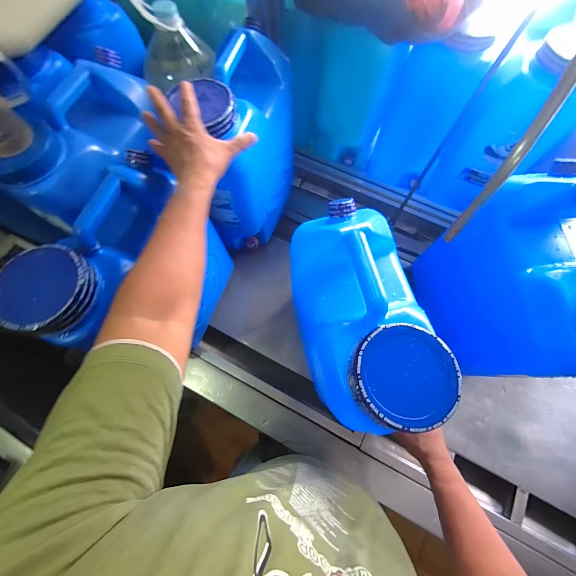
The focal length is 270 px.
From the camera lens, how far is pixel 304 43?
0.657 metres

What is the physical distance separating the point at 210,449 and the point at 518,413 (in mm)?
1168

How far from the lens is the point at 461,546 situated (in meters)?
0.353

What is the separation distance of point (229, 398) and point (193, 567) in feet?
1.819

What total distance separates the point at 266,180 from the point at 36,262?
0.423m

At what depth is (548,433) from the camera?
2.178ft

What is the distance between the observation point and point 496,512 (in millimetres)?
624

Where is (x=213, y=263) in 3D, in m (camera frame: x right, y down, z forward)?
(-0.169, -0.055, 0.618)

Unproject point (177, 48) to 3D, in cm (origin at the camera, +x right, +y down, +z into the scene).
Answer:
(-23.9, -51.6, 58.5)

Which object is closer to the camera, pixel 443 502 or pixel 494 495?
pixel 443 502

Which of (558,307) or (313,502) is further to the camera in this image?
(558,307)

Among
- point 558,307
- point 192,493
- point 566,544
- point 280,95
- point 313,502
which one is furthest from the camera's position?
point 566,544

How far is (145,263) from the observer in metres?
0.312

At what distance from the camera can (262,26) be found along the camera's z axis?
0.549 meters

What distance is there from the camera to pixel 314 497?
315 millimetres

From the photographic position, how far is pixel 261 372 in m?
0.731

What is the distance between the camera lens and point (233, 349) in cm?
76.7

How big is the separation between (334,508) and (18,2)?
2.777ft

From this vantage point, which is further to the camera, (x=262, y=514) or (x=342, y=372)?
(x=342, y=372)

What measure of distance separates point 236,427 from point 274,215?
1.026m

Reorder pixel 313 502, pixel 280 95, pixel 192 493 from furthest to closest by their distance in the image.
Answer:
1. pixel 280 95
2. pixel 313 502
3. pixel 192 493

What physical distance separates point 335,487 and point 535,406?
0.641 metres

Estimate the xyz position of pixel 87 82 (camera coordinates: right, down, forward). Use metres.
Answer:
(-0.350, -0.359, 0.474)
